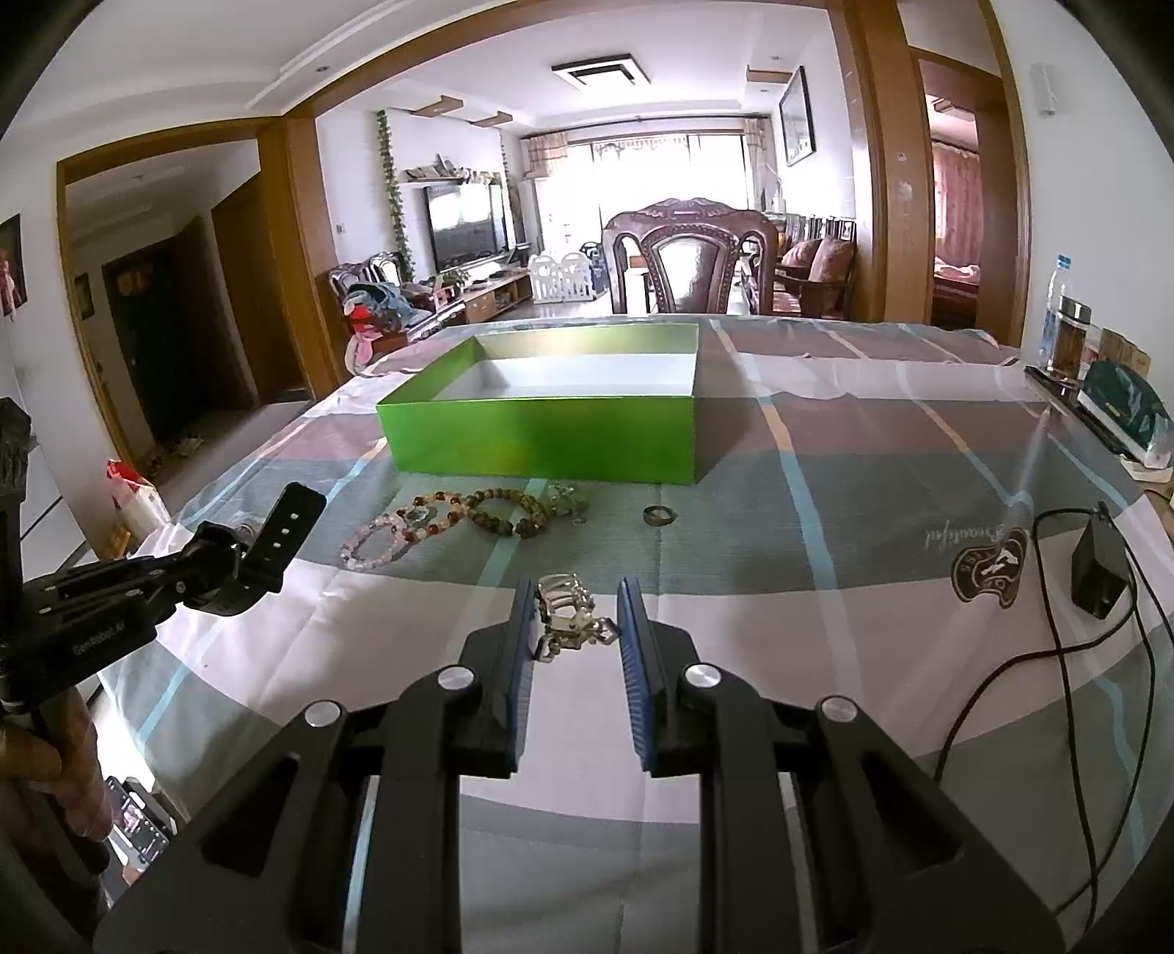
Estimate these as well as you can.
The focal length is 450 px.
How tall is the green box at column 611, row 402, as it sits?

about 7.1 cm

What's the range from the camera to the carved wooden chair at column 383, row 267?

about 332.9 cm

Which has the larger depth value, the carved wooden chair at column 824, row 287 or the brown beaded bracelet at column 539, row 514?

the carved wooden chair

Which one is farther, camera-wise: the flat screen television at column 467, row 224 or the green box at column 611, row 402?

the flat screen television

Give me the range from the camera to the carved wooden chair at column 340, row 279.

about 277.9 cm

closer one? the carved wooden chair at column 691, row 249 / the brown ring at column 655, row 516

the brown ring

